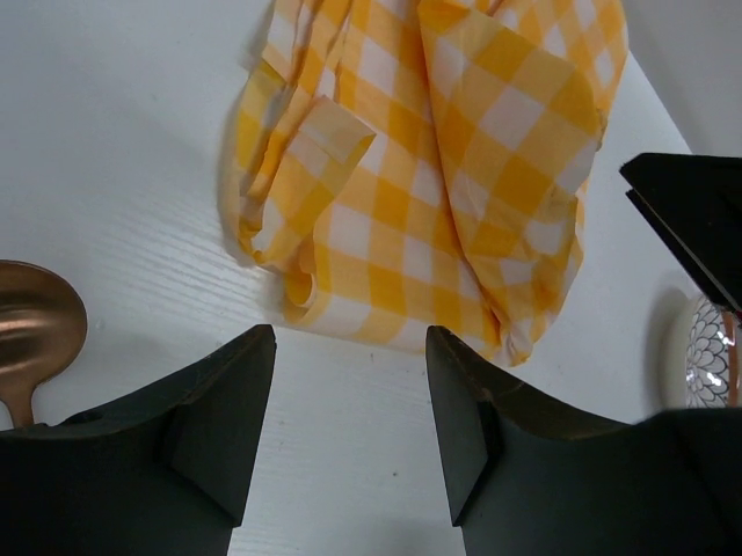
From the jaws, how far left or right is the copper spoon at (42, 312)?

left by 10.4 cm

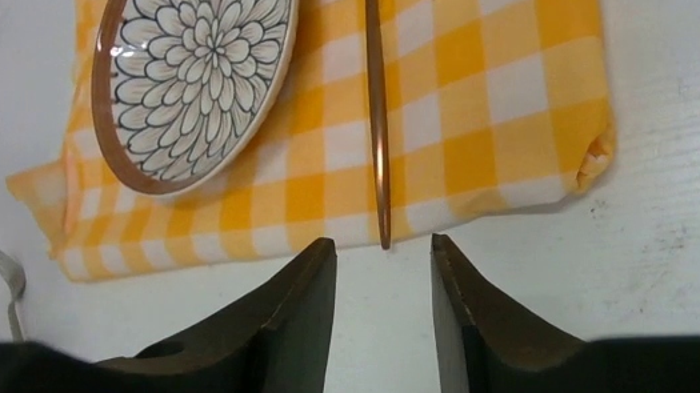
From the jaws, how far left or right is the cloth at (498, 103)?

right by 4.6 cm

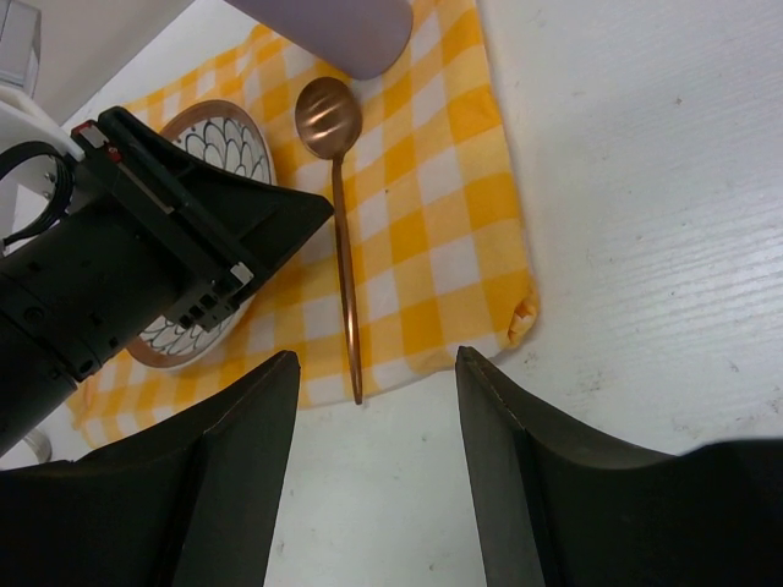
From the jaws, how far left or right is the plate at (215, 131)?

left by 13.3 cm

